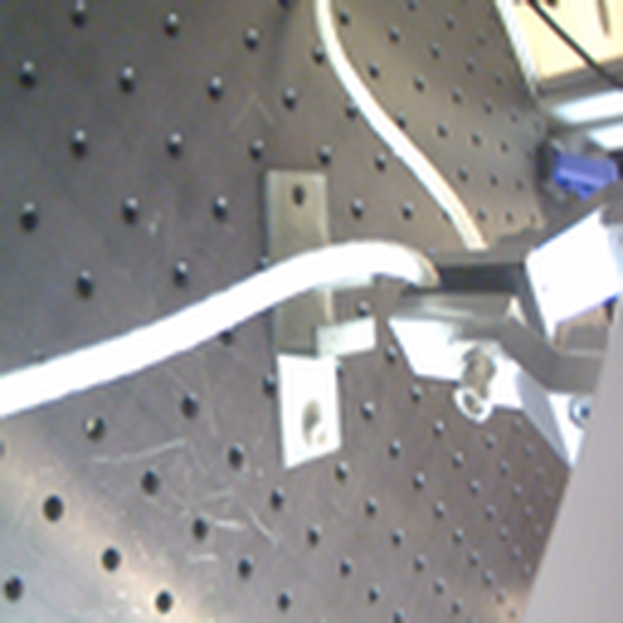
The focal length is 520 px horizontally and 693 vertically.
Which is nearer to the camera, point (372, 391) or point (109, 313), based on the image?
point (109, 313)

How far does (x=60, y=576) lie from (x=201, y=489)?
0.182 feet

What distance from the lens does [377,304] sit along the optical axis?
0.773 ft

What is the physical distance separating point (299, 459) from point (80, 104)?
12.9 cm

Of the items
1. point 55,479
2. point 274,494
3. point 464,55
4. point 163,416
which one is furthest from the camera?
point 464,55

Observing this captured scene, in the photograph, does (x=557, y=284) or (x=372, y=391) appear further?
(x=372, y=391)

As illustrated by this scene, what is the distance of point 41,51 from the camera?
0.144 meters

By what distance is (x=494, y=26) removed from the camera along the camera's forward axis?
311mm

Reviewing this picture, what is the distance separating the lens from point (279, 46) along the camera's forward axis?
0.662 ft

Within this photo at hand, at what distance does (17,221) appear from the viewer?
141 mm

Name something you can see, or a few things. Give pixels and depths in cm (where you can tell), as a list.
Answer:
- fixture (313,328): 18.0 cm
- cable (172,338)

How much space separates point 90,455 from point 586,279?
0.151m

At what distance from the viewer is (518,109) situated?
0.326 metres

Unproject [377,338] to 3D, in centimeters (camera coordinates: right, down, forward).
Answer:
(3.1, 0.8, 23.5)

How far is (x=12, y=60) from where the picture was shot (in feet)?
0.453

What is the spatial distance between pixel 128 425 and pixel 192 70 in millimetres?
97

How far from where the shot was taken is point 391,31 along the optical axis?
24.8 cm

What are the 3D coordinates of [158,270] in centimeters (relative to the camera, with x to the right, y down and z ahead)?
(-5.1, -1.2, 17.1)
